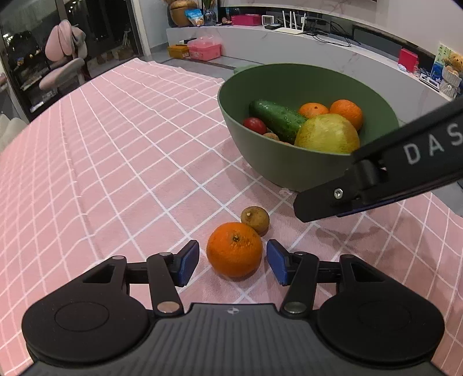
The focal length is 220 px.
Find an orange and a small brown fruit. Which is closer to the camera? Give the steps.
Orange: at (235, 249), depth ≈ 14.5 cm
Small brown fruit: at (255, 220), depth ≈ 18.4 cm
Depths: 14.5 < 18.4
Closer: orange
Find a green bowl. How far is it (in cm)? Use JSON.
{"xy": [289, 69], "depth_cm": 26.1}
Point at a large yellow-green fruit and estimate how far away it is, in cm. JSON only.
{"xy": [328, 134], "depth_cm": 16.1}
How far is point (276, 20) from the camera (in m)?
1.342
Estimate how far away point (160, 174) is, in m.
0.257
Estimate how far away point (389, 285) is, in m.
0.060
